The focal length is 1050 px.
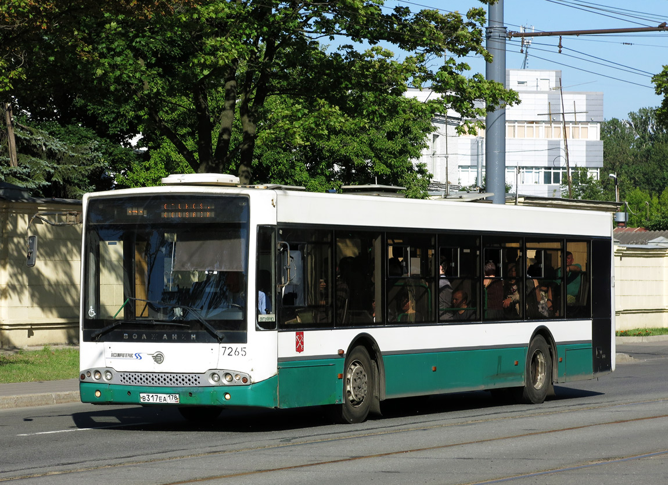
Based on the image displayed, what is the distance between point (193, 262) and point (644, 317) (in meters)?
29.5

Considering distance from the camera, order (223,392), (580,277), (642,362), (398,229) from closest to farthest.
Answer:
1. (223,392)
2. (398,229)
3. (580,277)
4. (642,362)

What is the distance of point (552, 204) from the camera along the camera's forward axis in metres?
36.4

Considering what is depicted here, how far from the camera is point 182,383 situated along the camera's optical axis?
11.6 metres

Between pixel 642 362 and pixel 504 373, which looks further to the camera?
pixel 642 362

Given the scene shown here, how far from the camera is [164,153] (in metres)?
38.4

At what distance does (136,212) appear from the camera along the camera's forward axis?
12.1 m

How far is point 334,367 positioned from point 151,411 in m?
3.55

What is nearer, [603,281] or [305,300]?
[305,300]

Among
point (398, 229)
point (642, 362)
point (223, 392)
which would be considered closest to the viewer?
point (223, 392)

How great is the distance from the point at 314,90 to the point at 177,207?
1058cm

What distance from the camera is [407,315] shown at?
13.7 meters

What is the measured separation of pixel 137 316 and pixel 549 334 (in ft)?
23.1

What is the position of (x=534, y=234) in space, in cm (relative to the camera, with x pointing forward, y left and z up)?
(1603, -305, 12)

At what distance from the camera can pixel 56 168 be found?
3994 centimetres

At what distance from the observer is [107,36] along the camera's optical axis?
20.6 m

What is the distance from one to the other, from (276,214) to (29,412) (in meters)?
5.26

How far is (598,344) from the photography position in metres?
17.1

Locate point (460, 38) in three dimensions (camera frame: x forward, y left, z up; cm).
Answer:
(2227, -268, 432)

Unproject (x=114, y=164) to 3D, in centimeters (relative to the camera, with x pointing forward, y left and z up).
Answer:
(4319, 901, 322)

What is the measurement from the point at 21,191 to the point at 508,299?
13.1m

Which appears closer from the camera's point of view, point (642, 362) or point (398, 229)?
point (398, 229)

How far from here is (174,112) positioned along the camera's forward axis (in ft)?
79.0
